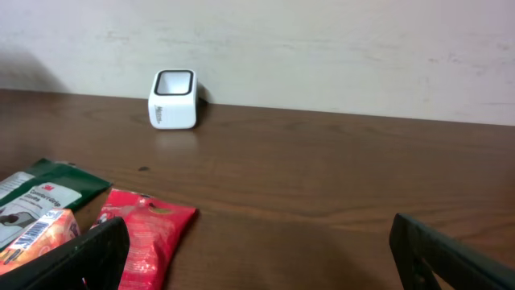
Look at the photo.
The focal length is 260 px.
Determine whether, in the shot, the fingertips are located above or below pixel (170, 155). The fingertips appear below pixel (170, 155) in the shot.
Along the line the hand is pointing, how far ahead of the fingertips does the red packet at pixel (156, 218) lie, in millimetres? About 142mm, forward only.
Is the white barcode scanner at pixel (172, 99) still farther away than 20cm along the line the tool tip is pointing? yes
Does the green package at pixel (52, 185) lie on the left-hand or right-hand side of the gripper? Going by the photo, left.
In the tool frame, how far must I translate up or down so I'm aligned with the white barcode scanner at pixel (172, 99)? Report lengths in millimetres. Move the gripper 53mm down.
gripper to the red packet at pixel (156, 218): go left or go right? Left!
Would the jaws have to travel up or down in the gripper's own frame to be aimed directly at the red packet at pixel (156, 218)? Move down.
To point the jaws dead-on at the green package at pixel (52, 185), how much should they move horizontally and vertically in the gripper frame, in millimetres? Move the gripper 266mm left and 119mm down.
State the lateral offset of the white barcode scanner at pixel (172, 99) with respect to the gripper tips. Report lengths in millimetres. Best guess: 154mm left.
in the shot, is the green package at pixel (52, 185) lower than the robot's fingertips No.
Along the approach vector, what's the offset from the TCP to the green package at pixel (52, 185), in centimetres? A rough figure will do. Estimated 21cm.
